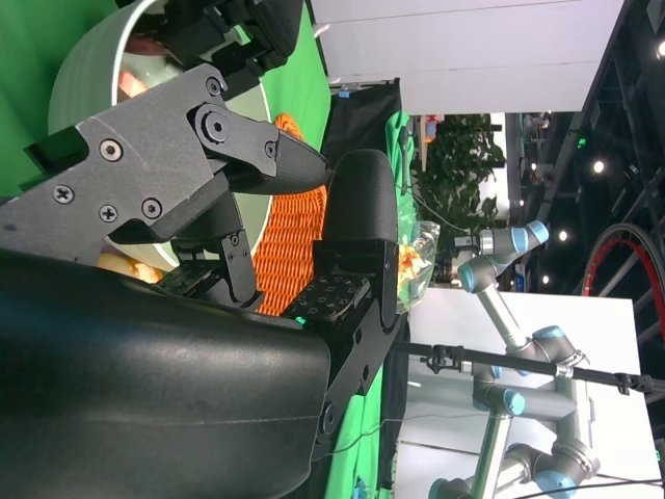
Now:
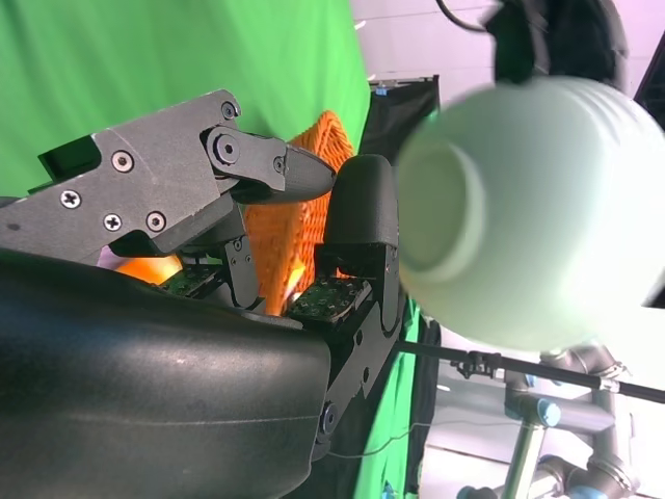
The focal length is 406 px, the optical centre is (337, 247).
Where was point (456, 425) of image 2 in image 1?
[426, 419]
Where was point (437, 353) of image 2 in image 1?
[406, 349]
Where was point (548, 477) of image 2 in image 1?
[515, 465]
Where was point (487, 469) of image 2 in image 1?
[457, 460]
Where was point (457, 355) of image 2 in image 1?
[423, 349]
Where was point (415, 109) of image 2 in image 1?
[377, 111]
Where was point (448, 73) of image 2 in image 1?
[411, 75]
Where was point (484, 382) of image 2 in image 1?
[453, 375]
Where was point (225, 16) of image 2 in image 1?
hidden
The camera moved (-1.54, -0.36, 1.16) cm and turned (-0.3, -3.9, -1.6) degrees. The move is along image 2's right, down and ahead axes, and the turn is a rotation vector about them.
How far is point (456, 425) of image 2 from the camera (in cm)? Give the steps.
Same point in image 1: (426, 419)
Lens distortion: small
Corrected for the turn = (426, 419) rotated by (0.3, 3.9, 1.6) degrees = (450, 422)
Shift in x = 450 - 456 = -6 px, too small to triangulate
Depth ≈ 184.2 cm
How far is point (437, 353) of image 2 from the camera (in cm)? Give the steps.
Same point in image 1: (406, 349)
Lens distortion: small
Corrected for the turn = (406, 349) rotated by (0.3, 3.9, 1.6) degrees = (432, 350)
Shift in x = 432 - 437 = -5 px, too small to triangulate
Depth ≈ 88.3 cm
